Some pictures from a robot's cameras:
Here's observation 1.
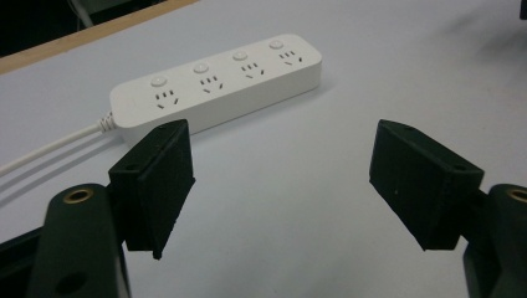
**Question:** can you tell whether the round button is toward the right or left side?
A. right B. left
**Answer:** B

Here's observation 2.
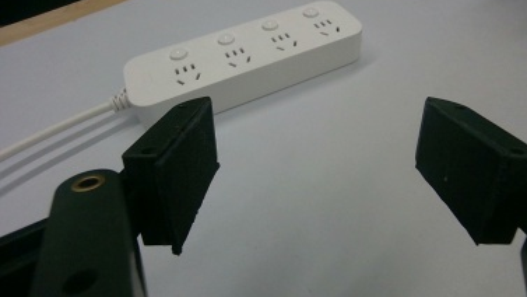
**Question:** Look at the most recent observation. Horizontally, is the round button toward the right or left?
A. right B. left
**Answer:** B

